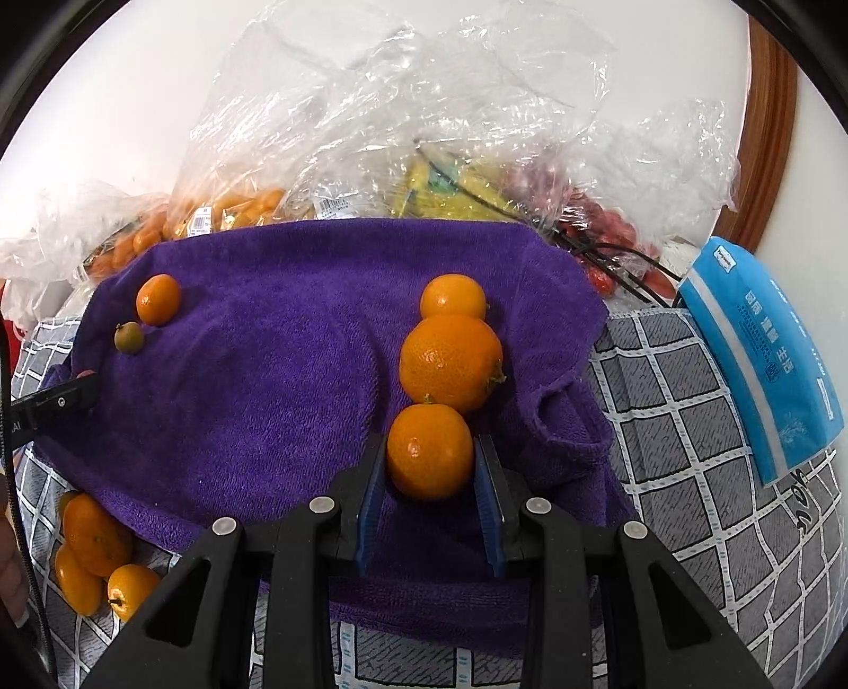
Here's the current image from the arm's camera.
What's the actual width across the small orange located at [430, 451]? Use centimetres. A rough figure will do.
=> about 3 cm
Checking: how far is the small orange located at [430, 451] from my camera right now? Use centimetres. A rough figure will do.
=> about 10 cm
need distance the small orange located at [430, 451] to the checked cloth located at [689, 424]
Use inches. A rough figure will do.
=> about 6 in
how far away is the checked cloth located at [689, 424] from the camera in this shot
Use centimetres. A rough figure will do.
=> about 13 cm
